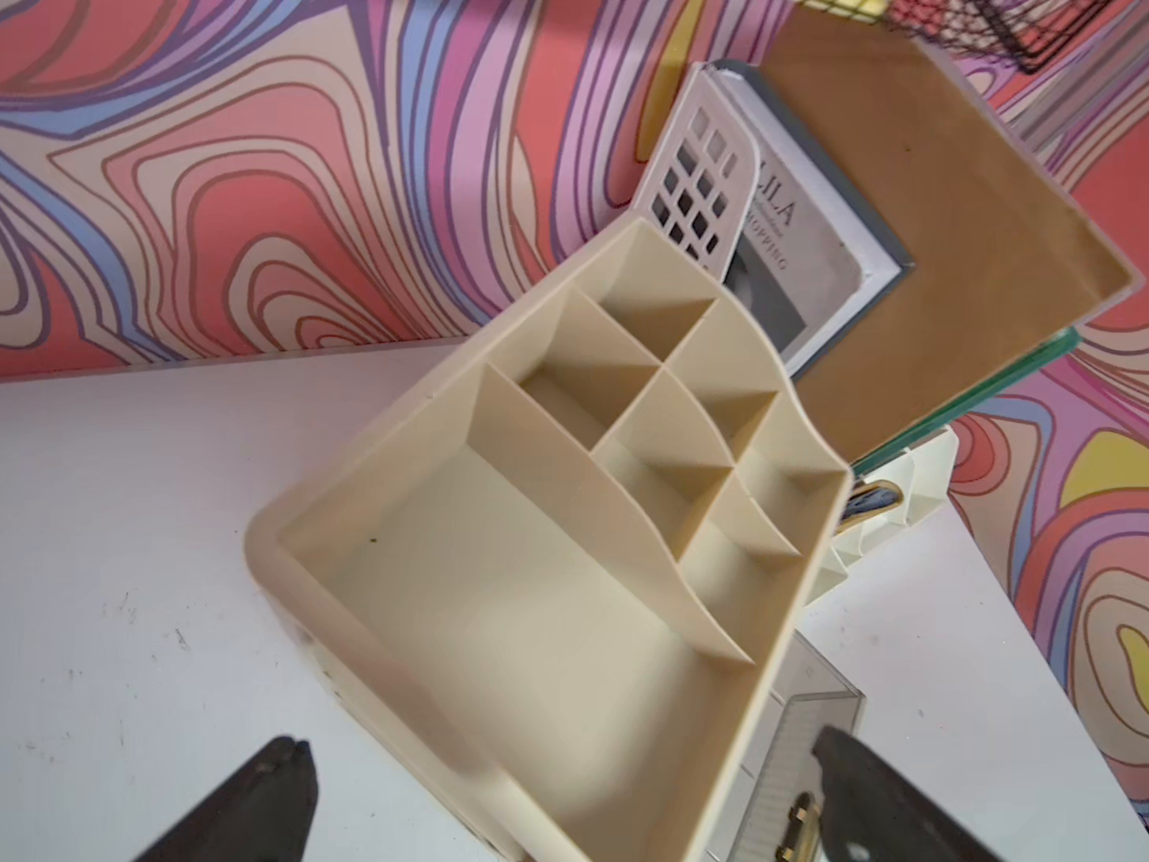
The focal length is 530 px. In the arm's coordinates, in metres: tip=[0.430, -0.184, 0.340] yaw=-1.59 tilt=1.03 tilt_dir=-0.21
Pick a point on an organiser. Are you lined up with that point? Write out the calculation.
Organiser: at (543, 565)
Going straight down, the gripper lands at: (496, 778)
Gap right in the picture ≈ 0.022 m
Gap up in the picture ≈ 0.070 m
Picture right, in the arm's axes = (cos(yaw), sin(yaw)) = (cos(-1.59), sin(-1.59)) = (-0.019, -1.000)
Picture up, in the arm's axes = (-sin(yaw), cos(yaw)) = (1.000, -0.019)
Move = gap right × picture right + gap up × picture up = 0.022 × (-0.019, -1.000) + 0.070 × (1.000, -0.019) = (0.070, -0.023) m
Goal = tip + move = (0.430, -0.184) + (0.070, -0.023) = (0.500, -0.207) m
Distance to move = √(0.070² + (-0.023)²) = 0.074 m
Lined up (within 0.02 m)? 0.074 ≥ 0.02, so no
